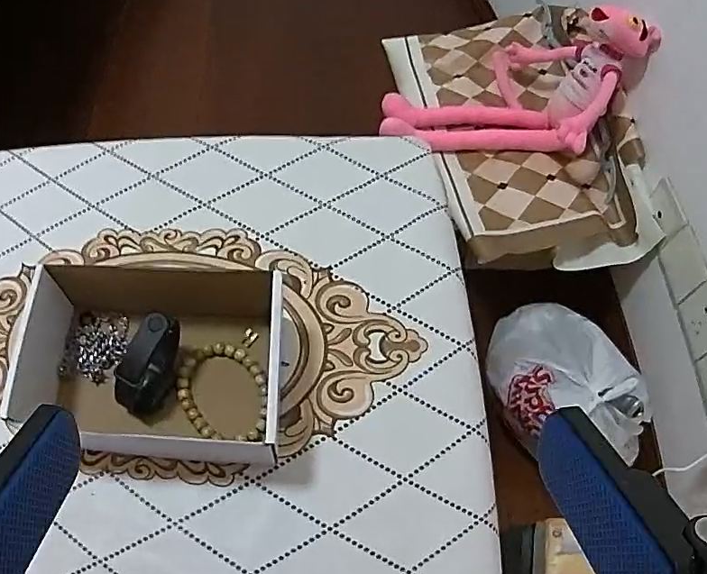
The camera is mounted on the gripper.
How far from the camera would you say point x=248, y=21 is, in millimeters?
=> 1315
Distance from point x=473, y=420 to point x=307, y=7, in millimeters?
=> 1297
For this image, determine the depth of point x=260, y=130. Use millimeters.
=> 1126
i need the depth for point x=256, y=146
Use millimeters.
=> 513
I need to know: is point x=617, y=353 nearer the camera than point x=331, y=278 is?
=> No.
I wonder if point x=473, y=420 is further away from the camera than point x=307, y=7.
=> No.
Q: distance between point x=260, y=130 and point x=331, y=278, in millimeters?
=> 770
